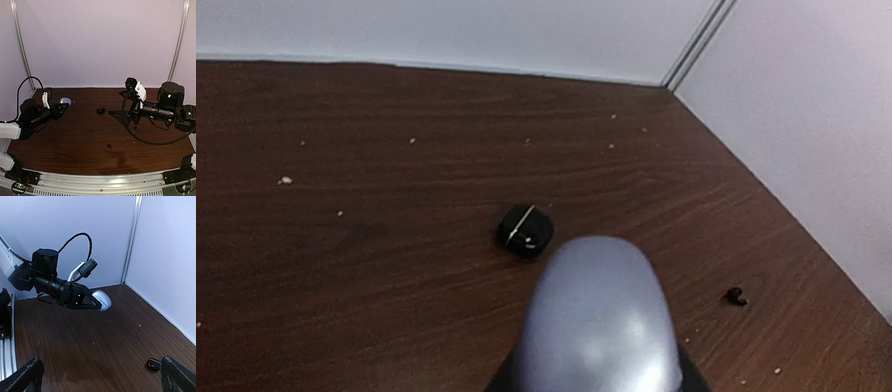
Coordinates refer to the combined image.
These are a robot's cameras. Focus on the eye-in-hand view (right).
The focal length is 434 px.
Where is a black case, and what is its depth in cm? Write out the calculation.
Pixel: (525, 229)
Edge pixels: (503, 217), (548, 244)
Span in pixels = sqrt((548 - 503)^2 + (244 - 217)^2) = 52 px
True span ≈ 4.4 cm
Distance = focal length * true span / span in pixels = 434 * 4.4 / 52 = 36.7 cm
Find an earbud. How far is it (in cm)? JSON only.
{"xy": [734, 298], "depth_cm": 45.3}
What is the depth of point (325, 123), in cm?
35.6
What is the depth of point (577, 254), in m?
0.09
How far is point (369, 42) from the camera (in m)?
0.47
